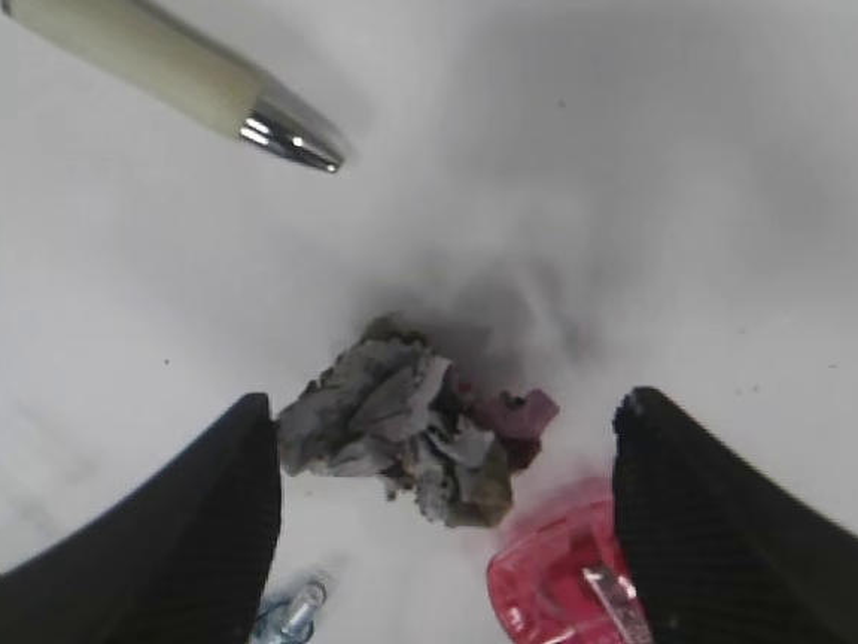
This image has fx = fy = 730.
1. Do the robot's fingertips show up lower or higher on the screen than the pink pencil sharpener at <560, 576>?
The robot's fingertips are higher in the picture.
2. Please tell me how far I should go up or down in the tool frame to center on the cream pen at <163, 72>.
The gripper should go 5 centimeters up.
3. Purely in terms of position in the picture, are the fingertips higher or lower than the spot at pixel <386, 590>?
The fingertips are higher in the picture.
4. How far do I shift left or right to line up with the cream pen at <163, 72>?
For the cream pen at <163, 72>: 4 centimeters left.
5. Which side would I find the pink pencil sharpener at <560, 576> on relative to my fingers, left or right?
The pink pencil sharpener at <560, 576>? right.
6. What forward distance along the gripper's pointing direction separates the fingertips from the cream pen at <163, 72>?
The cream pen at <163, 72> is 2 centimeters ahead.
